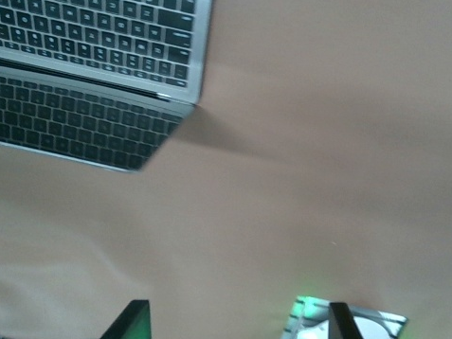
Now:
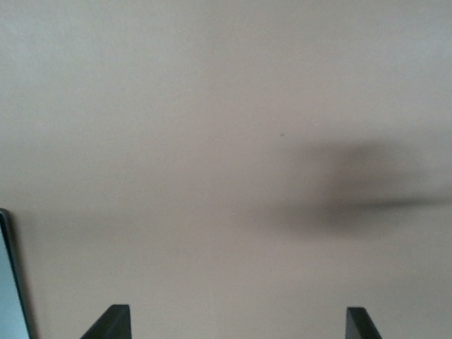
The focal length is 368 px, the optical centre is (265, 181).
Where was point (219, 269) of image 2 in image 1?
[421, 53]
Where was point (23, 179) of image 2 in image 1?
out of view
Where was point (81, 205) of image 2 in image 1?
out of view
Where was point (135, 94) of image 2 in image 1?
out of view
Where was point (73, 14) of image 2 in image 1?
out of view
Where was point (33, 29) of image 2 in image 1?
out of view
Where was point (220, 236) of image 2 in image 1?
[442, 11]
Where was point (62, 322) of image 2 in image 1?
[233, 69]
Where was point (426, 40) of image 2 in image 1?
out of view
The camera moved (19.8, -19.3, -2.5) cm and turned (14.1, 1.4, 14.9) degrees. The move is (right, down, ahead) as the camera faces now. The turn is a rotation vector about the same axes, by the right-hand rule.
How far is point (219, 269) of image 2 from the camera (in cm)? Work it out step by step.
In image 1: (421, 53)
Lens distortion: small
Without the rotation = (421, 53) rotated by (-14.1, -1.4, -14.9) degrees = (377, 117)
Disparity in x = 377 - 219 = 158 px
Pixels from centre = 377 - 265 = 112 px
Depth = (focal length * move right - pixels from centre * move ahead) / disparity = (368 * 19.8 - 112 * (-2.5)) / 158 = (7286.4 - (-280)) / 158 = 7566.4 / 158 = 47.9 cm
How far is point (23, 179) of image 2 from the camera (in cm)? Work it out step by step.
In image 1: out of view, so can't triangulate
Estimated depth ~ 42.3 cm
